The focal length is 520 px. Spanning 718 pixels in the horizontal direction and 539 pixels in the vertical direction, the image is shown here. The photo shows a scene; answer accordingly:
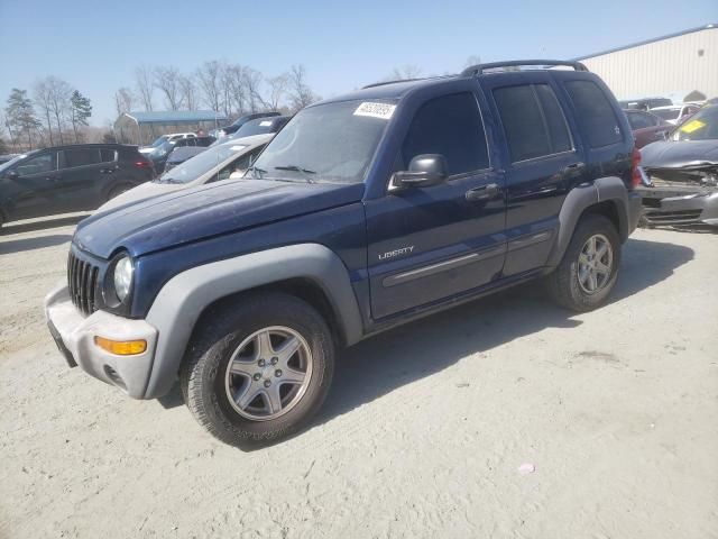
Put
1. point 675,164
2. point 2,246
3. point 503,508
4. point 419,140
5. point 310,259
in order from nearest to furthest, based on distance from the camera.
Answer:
point 503,508 → point 310,259 → point 419,140 → point 675,164 → point 2,246

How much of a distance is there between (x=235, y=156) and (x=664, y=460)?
18.9 ft

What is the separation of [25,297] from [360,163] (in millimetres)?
4675

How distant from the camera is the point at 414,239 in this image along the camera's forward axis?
3.20 m

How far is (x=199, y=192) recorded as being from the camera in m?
3.47

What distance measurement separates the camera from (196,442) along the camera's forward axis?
291 centimetres

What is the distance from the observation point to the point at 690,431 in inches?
106

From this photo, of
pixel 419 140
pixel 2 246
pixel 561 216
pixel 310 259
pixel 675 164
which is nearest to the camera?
pixel 310 259

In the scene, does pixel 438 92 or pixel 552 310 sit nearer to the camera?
pixel 438 92

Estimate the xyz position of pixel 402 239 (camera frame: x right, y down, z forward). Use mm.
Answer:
(263, -181, 3145)

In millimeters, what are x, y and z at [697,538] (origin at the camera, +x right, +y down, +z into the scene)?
(1322, 1050, 2018)

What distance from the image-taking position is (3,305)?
5.53 m

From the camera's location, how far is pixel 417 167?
9.74 feet

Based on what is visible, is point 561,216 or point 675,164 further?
point 675,164

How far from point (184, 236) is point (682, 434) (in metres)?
2.75

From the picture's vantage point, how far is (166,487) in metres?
2.56

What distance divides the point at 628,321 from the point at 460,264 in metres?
1.68

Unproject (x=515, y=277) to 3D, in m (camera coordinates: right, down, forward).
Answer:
(1.17, 0.06, 3.87)

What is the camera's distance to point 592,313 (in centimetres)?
433

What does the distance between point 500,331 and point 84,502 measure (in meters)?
3.00

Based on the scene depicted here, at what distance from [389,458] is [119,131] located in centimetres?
6777

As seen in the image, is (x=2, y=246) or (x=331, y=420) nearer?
(x=331, y=420)

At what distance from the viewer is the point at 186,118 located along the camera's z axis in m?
61.8
